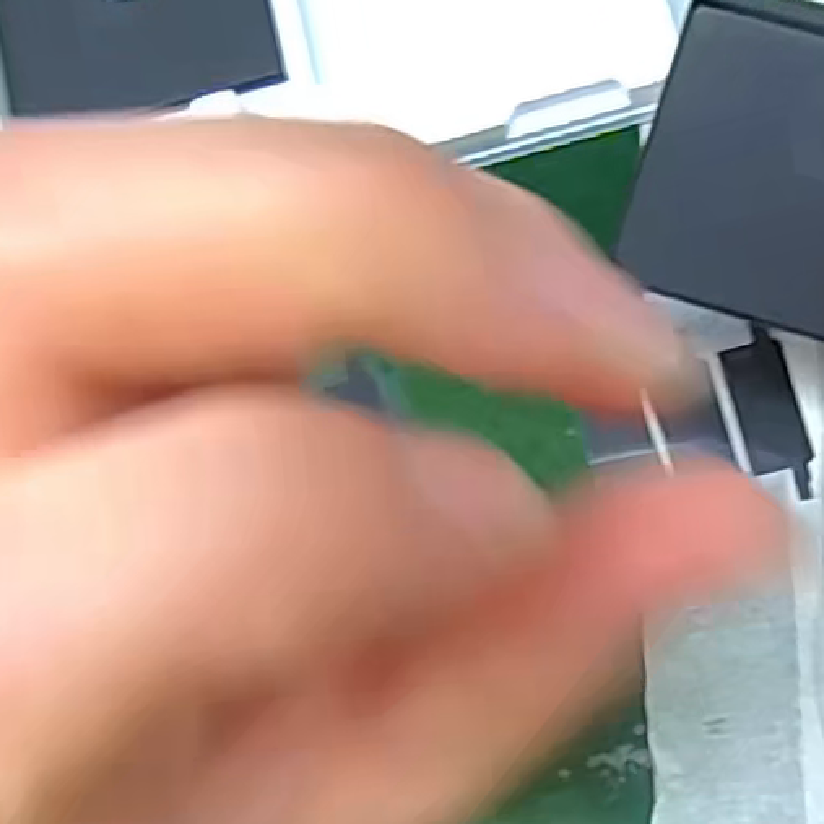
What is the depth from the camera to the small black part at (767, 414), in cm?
28.6
